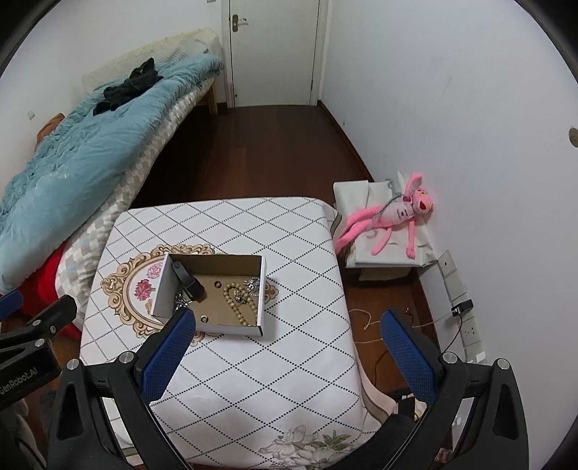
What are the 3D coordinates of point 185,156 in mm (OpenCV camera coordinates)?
(-717, -631, 1396)

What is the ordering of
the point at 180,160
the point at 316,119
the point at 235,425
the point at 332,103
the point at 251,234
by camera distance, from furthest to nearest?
the point at 316,119, the point at 332,103, the point at 180,160, the point at 251,234, the point at 235,425

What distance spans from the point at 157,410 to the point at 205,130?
1.901 m

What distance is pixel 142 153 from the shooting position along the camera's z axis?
0.680 m

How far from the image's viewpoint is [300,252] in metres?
0.458

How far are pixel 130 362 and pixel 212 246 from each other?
1.350ft

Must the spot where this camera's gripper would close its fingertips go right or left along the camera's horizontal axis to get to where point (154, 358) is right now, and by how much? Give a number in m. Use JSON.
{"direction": "left", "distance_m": 0.051}

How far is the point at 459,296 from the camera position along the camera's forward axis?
57.9 cm

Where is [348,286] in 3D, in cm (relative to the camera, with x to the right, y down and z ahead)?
(25.2, 16.6, 88.4)

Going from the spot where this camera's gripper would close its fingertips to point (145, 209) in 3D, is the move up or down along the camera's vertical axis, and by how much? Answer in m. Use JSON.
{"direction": "up", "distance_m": 0.132}

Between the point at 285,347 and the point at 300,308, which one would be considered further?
the point at 300,308

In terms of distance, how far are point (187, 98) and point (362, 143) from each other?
3.613 ft

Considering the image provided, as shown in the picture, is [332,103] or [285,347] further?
[332,103]

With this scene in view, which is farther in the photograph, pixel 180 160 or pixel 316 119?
pixel 316 119

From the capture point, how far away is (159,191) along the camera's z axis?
1.189m

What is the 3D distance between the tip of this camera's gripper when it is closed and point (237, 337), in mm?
270

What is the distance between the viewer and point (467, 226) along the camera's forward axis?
535 millimetres

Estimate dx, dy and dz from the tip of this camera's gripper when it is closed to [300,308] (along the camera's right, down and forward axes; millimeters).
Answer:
(23, 76, 262)

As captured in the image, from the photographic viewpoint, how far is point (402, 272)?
81.6cm

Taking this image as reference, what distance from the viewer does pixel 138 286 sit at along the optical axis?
39.2cm

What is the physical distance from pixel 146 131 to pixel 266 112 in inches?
58.52

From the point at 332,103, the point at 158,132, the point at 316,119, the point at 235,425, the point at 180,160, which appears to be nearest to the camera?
the point at 235,425

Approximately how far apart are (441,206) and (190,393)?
889 mm

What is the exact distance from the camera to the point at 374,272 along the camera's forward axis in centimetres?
79.7

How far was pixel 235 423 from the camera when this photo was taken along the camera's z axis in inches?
10.62

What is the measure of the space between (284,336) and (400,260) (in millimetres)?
574

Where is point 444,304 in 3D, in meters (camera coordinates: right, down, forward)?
(0.581, 0.218, 0.657)
